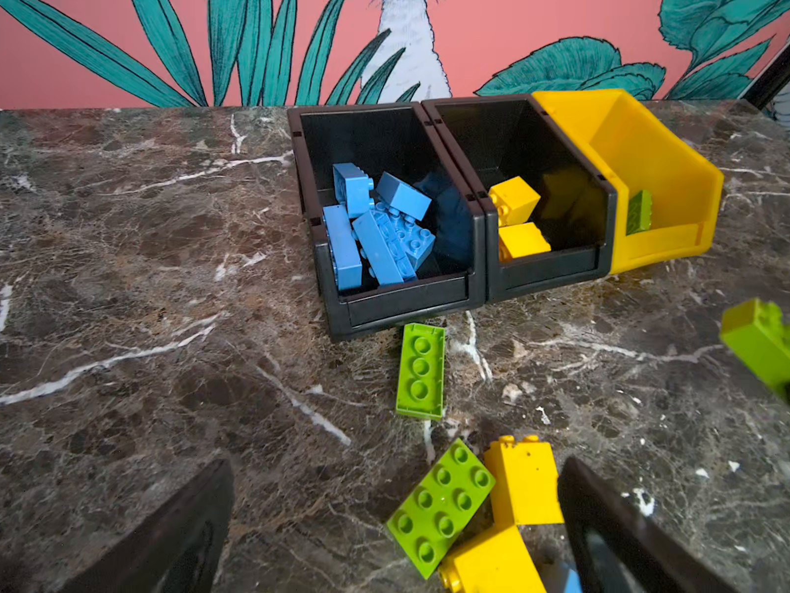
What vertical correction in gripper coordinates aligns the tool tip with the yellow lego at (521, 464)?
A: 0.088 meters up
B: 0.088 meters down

B

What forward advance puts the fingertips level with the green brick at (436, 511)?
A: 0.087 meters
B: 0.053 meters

B

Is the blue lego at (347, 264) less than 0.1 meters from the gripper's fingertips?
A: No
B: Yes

A

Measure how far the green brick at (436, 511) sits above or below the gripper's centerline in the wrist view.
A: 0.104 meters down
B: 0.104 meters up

A

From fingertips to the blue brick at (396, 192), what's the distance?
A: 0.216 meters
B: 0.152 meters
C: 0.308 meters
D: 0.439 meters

A

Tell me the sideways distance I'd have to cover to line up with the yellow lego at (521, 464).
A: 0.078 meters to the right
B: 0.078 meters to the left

A

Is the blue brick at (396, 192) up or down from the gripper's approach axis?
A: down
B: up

B

